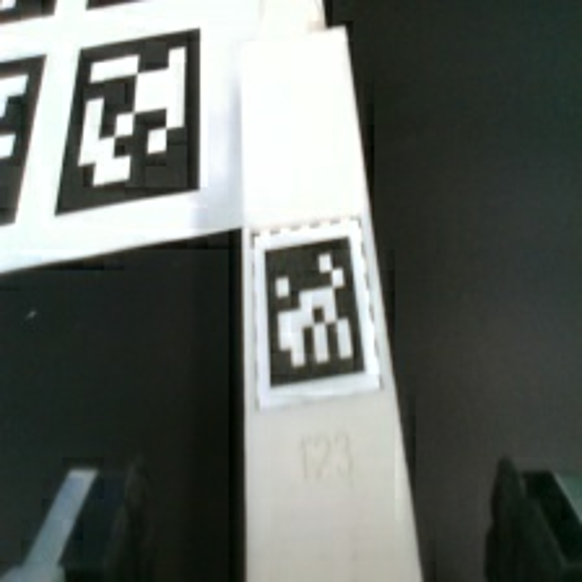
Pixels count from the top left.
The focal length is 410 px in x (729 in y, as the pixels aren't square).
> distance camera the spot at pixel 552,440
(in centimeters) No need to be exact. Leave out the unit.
11
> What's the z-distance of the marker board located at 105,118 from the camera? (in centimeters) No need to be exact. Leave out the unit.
15
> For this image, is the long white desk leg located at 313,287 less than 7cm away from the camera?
No
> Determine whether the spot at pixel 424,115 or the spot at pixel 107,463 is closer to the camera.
spot at pixel 107,463
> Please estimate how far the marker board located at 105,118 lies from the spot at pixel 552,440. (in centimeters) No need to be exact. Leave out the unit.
16
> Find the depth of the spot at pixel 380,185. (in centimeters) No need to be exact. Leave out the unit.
14
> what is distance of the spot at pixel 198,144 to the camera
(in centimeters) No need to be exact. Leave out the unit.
15
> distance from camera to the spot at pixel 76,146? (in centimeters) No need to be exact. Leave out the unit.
15
